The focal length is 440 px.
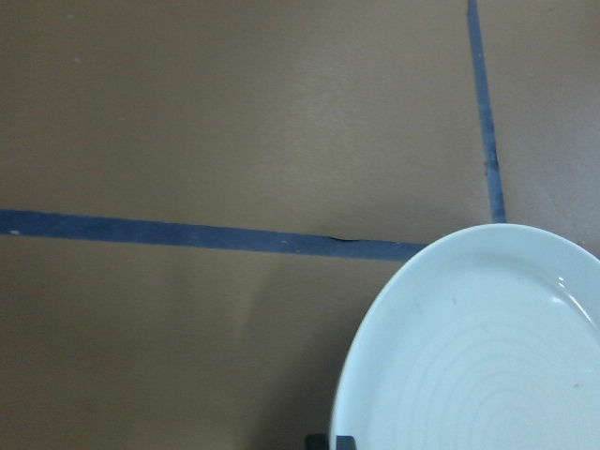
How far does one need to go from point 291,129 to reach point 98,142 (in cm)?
8.5

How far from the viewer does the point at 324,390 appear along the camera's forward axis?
18.7 centimetres

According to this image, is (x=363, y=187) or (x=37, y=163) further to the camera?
(x=363, y=187)

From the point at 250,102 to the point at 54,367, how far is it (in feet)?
0.450

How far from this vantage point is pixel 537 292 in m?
0.212

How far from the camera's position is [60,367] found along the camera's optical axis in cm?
15.5

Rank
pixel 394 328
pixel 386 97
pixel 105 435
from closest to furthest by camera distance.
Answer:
pixel 105 435 → pixel 394 328 → pixel 386 97

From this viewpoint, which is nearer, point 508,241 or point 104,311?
point 104,311

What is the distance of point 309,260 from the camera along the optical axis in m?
0.197

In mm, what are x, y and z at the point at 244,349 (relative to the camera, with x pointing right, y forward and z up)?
(-23, 177, -49)

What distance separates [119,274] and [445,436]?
149mm

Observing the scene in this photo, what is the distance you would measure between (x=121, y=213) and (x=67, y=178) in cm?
2.4

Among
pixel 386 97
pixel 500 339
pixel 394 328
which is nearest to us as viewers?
pixel 394 328

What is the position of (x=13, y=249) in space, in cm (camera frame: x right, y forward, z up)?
(-10.6, 16.0, -0.8)

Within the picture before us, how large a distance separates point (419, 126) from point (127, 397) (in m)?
0.191

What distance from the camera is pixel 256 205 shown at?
195 mm

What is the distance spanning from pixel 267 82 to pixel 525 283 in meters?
0.158

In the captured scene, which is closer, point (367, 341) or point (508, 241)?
point (367, 341)

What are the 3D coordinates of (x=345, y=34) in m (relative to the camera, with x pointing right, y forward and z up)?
(0.024, 0.237, 0.105)

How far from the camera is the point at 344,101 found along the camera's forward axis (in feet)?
0.739

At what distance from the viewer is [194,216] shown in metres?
0.184

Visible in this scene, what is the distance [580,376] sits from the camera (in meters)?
0.213

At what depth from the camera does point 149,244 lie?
17.6cm
